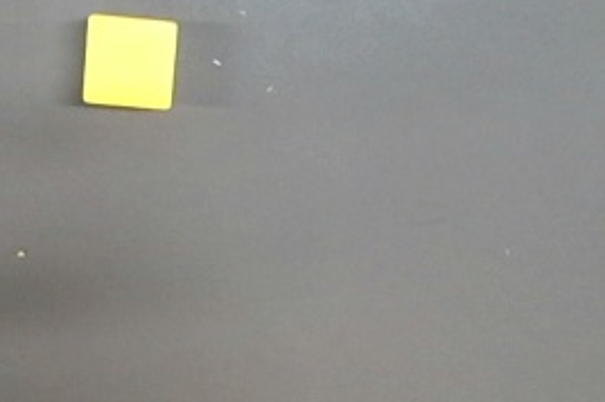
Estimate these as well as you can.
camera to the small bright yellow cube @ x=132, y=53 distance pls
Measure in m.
0.482 m
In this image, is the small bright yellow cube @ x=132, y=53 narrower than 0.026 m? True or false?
false
